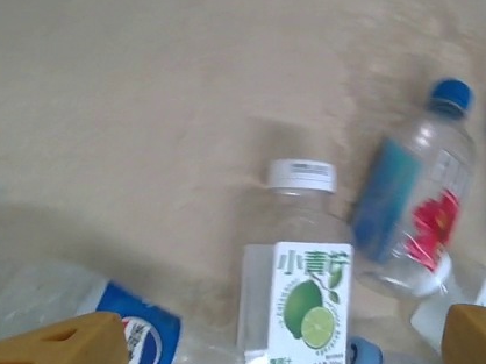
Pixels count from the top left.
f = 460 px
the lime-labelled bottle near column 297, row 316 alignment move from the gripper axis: Right 1.0cm, down 11.5cm.
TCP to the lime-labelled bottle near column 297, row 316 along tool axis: 11.9cm.
